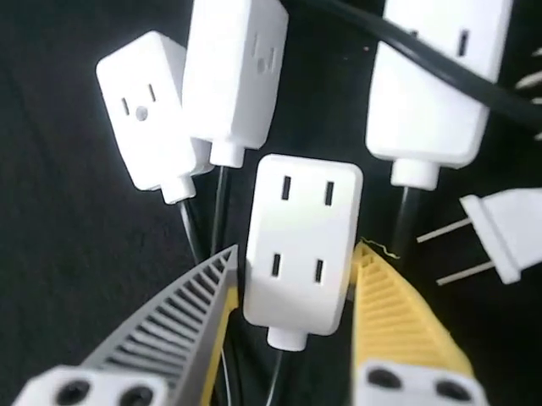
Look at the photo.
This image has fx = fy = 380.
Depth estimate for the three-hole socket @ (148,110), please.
13.4cm
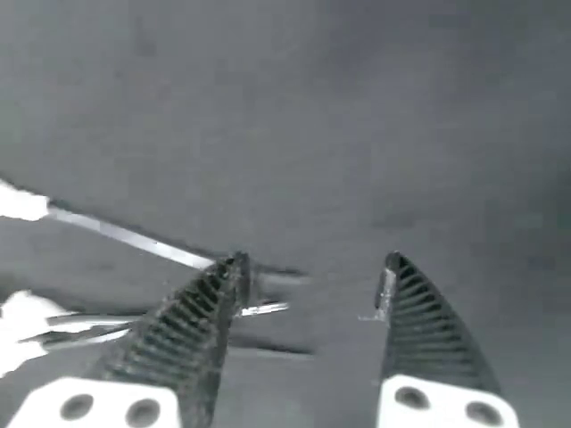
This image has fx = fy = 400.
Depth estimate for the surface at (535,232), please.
18.9cm
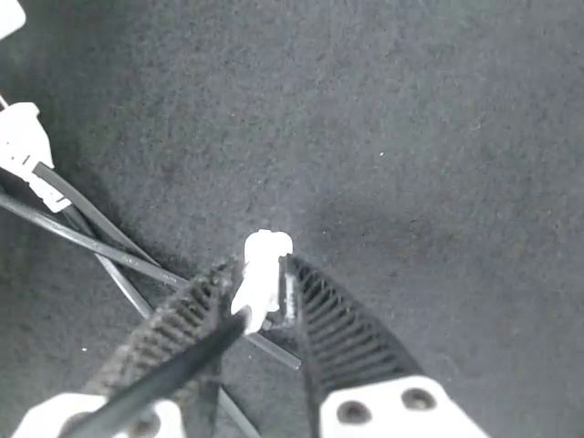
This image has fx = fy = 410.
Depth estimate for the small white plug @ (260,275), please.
12.5cm
